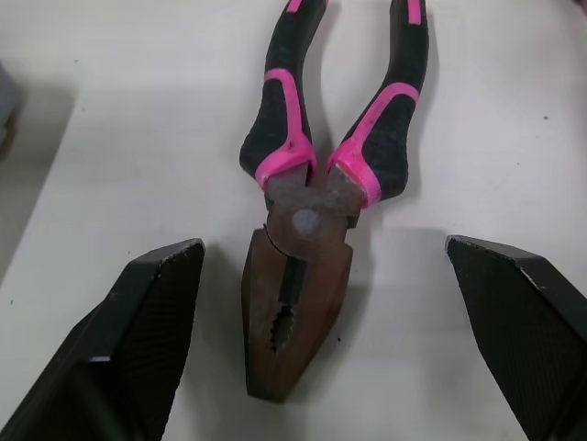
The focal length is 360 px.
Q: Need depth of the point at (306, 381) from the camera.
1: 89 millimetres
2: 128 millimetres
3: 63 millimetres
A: 1
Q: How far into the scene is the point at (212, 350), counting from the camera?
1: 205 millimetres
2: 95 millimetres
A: 2
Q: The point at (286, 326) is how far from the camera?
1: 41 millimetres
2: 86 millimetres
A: 2
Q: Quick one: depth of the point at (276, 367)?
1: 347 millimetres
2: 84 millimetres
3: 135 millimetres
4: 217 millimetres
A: 2
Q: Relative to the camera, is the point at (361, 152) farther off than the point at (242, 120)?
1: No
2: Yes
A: 1
